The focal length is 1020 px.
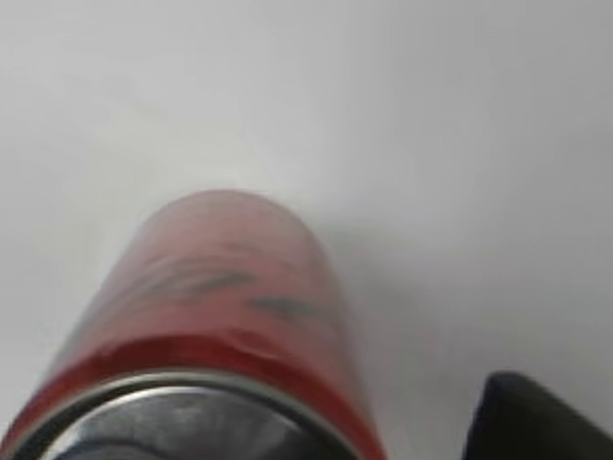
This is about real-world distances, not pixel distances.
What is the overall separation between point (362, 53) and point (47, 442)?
153 mm

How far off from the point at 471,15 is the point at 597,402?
102 millimetres

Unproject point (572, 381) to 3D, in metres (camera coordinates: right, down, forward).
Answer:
(0.066, 0.038, 0.270)

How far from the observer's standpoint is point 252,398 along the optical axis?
12.5 centimetres

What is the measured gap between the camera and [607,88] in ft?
0.84

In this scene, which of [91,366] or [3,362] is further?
[3,362]

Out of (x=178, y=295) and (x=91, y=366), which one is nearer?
(x=91, y=366)

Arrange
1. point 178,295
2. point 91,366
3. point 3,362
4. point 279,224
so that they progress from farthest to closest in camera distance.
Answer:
point 3,362
point 279,224
point 178,295
point 91,366

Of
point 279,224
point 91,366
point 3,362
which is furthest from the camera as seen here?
point 3,362

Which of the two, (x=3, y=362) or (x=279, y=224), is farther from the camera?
(x=3, y=362)

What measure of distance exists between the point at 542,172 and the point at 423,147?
2.9 centimetres

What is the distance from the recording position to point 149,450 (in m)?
0.12

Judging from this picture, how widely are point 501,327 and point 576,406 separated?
0.03 metres

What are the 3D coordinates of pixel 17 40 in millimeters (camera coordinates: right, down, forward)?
(-72, -47, 250)

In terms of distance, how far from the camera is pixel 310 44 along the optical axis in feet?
0.83

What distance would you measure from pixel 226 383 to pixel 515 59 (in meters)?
0.15

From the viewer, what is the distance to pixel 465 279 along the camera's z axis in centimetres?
26.4

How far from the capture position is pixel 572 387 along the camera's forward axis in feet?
0.89

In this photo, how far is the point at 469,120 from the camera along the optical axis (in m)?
0.26

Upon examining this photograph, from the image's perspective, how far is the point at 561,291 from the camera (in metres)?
0.27

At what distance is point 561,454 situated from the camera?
0.333ft

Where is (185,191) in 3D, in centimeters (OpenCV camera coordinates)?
(-3.1, -1.0, 25.8)

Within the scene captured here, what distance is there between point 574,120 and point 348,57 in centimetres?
5.6
